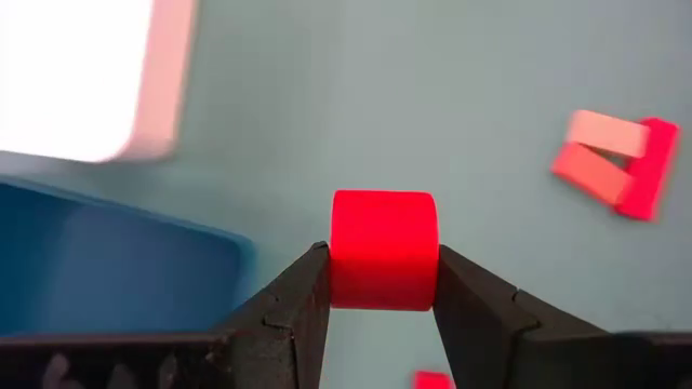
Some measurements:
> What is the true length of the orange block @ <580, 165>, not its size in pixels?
about 62 millimetres
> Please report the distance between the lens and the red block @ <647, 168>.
about 309 millimetres
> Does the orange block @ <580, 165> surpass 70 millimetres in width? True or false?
false
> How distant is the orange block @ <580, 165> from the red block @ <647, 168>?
about 62 millimetres
